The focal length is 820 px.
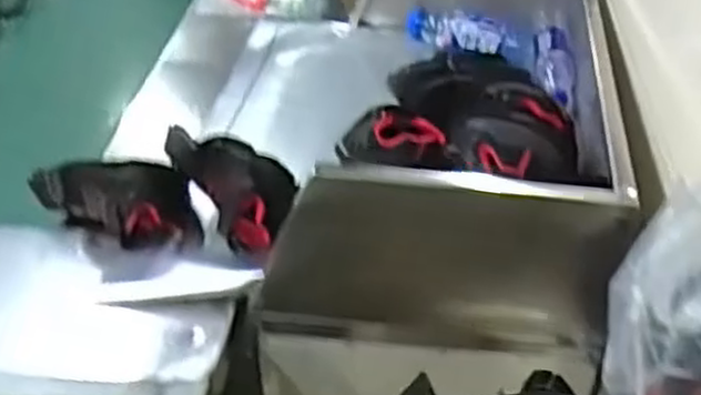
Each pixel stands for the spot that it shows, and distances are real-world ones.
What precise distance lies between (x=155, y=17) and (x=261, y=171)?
3.040 ft

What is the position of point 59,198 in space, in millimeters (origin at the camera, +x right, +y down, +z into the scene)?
(-342, 1, 1042)

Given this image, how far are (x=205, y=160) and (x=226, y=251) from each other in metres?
0.123

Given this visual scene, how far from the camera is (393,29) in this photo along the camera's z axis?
149.5 cm

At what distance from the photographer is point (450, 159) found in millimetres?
1055

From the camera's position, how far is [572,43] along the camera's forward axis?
134.5 cm

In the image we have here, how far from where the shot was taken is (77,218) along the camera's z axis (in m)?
1.061

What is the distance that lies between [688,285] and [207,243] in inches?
23.33

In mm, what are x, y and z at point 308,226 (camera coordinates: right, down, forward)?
(-43, 32, 899)

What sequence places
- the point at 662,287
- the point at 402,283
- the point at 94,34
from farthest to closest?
the point at 94,34 → the point at 402,283 → the point at 662,287

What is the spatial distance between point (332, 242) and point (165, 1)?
105.7 centimetres

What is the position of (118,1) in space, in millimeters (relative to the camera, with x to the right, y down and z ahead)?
(-460, -394, 1750)

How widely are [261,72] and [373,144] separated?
1.183 feet

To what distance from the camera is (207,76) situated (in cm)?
145.1

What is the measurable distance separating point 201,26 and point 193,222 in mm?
619

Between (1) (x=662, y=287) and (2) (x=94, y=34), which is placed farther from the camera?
(2) (x=94, y=34)

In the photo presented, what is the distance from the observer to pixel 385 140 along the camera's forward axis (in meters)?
1.088

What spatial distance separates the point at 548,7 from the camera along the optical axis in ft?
4.549

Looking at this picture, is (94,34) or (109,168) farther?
(94,34)

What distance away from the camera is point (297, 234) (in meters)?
0.898

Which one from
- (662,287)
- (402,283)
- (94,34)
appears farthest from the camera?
(94,34)

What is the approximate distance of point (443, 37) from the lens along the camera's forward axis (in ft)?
4.615

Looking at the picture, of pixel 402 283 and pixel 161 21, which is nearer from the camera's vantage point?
pixel 402 283
